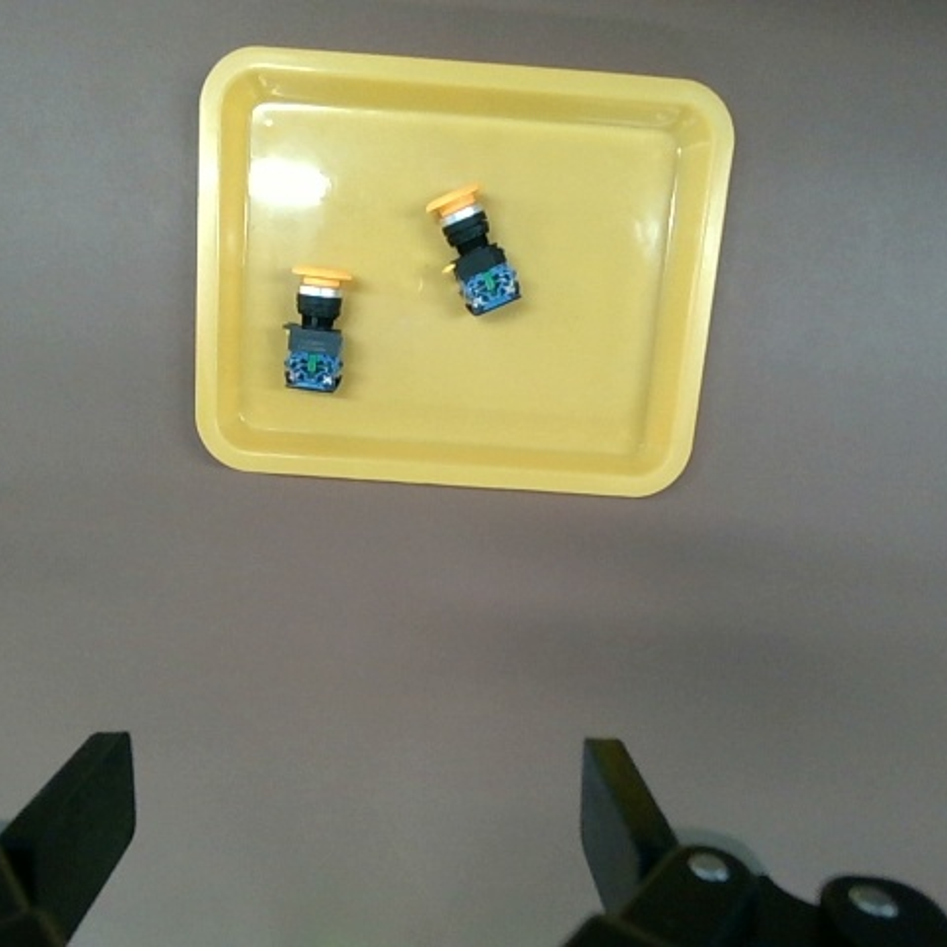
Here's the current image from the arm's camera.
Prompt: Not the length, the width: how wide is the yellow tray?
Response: It measures about 33.6 centimeters.

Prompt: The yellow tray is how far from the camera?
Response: Close to 53.3 centimeters.

